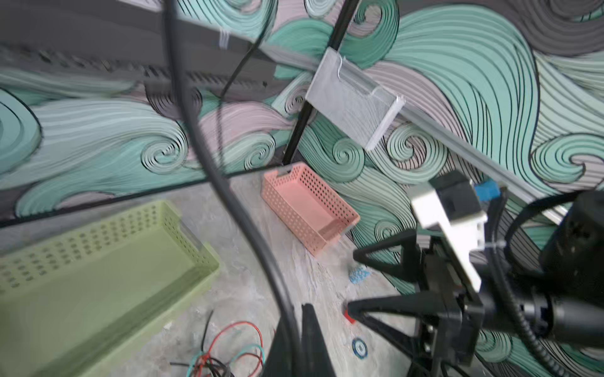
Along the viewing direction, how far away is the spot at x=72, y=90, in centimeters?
37.2 centimeters
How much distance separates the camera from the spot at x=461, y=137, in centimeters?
54.4 centimeters
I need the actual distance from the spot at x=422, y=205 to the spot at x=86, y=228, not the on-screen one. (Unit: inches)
20.2 inches
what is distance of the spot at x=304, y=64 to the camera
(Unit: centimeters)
65.0 centimeters
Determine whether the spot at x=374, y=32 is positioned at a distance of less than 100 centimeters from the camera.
Yes
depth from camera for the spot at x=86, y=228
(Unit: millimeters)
369 millimeters
